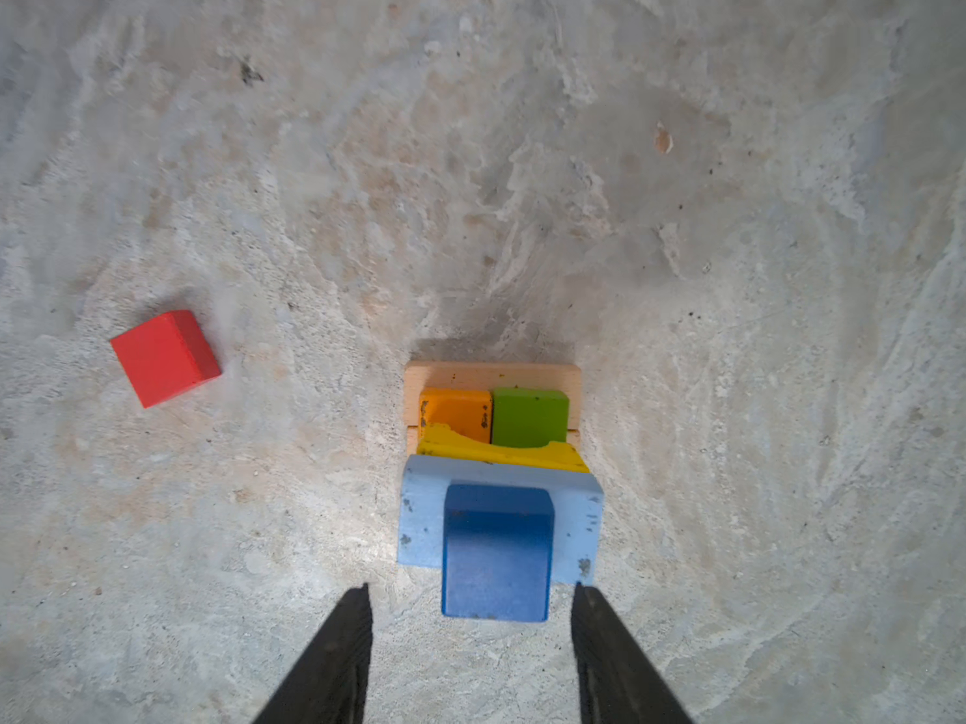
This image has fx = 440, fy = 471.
(1) If a person looks straight into the lens, is the red cube near column 165, row 354 on their right side relative to the blue cube near column 499, row 519?
Solution: yes
(2) Which side edge of the image is the blue cube near column 499, row 519 not nearer to than the red cube near column 165, row 354, right or left?
Solution: left
(3) If you crop this photo from the bottom edge upward, is the red cube near column 165, row 354 the last of the two to be cut away, compared with the blue cube near column 499, row 519?
Solution: yes
